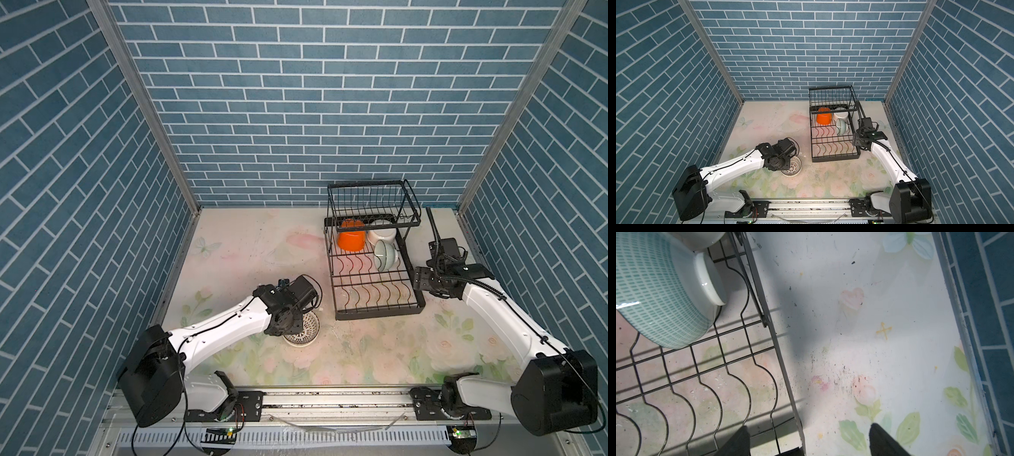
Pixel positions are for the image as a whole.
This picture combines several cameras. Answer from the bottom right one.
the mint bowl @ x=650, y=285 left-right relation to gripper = left
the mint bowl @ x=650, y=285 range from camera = 11.6 cm
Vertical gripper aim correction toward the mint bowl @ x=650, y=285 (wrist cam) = up
